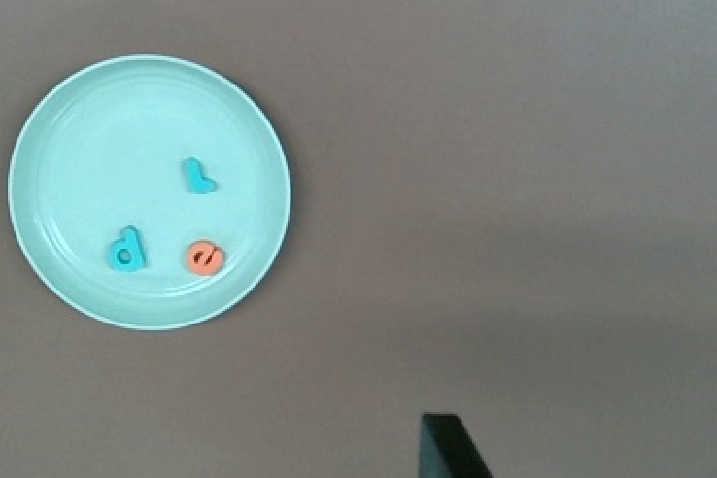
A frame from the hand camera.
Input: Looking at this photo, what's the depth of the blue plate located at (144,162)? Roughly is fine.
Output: 54 cm
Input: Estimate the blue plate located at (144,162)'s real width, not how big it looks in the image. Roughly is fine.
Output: 20 cm
